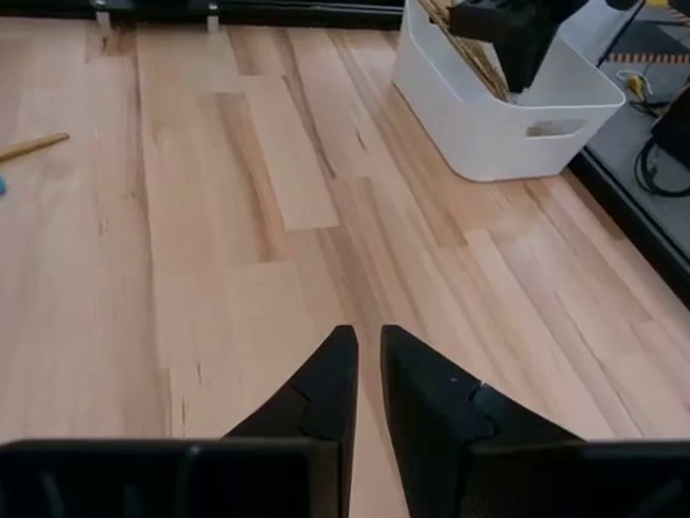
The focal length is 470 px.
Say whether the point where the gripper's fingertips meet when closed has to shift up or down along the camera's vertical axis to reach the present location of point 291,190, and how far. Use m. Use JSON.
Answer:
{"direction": "up", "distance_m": 0.072}

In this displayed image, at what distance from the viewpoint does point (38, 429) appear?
223 mm

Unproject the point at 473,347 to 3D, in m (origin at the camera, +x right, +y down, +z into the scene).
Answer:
(0.084, 0.058, 0.306)

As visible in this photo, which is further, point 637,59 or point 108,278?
point 637,59

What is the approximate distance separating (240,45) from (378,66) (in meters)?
0.150

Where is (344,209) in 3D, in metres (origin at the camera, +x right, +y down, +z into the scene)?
(-0.001, -0.038, 0.363)

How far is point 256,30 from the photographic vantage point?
1.678 ft

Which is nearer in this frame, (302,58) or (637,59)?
(302,58)

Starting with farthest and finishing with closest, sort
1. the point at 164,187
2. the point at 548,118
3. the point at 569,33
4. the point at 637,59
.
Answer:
the point at 637,59 → the point at 569,33 → the point at 548,118 → the point at 164,187

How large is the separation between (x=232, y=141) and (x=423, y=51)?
20.7cm

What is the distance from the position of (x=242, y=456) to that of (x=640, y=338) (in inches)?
14.92

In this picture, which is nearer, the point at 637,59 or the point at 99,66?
the point at 99,66

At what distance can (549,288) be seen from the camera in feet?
1.156

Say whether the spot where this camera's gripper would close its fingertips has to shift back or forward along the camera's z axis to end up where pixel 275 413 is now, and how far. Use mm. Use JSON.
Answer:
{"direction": "back", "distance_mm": 46}

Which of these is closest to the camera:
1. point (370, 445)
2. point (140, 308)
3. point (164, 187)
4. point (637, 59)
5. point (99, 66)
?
point (370, 445)

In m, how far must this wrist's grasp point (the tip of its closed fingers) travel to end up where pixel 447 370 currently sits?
0.030

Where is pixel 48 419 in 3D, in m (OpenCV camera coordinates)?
(-0.149, 0.080, 0.227)

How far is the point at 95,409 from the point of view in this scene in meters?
0.234

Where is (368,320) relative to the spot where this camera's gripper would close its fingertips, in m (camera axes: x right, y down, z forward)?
(0.008, 0.020, 0.193)

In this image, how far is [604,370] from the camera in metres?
0.315

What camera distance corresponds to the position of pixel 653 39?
9.783 feet

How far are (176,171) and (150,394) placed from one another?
0.178m

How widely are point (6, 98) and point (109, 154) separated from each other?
0.109 metres

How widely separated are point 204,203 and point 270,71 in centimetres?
19.8

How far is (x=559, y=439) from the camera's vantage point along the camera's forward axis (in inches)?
2.37

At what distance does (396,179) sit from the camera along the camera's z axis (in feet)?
1.304

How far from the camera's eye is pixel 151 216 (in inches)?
12.64
